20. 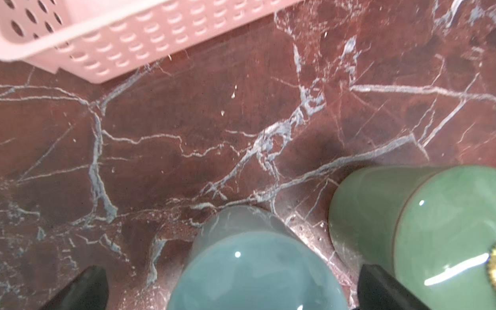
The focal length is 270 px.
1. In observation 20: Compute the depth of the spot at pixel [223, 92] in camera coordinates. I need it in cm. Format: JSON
{"value_cm": 20.3}
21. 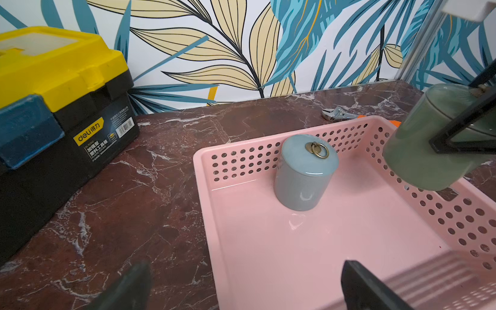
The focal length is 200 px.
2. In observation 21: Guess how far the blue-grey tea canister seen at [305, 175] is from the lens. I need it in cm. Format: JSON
{"value_cm": 26.3}
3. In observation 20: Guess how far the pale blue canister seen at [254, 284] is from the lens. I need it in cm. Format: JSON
{"value_cm": 11.0}
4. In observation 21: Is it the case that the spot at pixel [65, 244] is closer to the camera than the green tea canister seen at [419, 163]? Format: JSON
{"value": false}
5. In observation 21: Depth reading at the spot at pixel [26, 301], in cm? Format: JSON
{"value_cm": 22.5}
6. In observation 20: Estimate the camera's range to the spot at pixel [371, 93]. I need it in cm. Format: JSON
{"value_cm": 21.5}
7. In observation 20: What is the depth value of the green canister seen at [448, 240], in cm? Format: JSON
{"value_cm": 12.2}
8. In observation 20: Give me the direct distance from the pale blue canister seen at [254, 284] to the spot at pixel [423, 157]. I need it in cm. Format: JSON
{"value_cm": 17.9}
